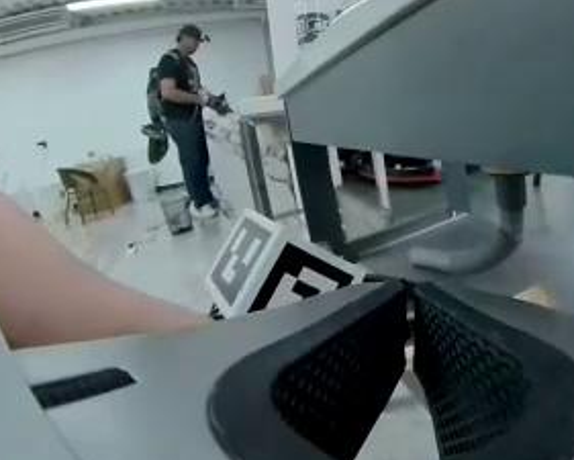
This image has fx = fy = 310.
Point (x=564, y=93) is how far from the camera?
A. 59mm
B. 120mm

A.

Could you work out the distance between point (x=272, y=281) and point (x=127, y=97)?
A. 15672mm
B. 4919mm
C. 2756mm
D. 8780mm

B.

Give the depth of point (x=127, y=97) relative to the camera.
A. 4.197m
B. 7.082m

A.

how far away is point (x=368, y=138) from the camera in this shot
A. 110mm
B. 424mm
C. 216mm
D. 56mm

C.

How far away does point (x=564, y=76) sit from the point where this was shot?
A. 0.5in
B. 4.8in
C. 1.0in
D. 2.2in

D.

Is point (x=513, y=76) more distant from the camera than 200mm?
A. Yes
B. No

B.

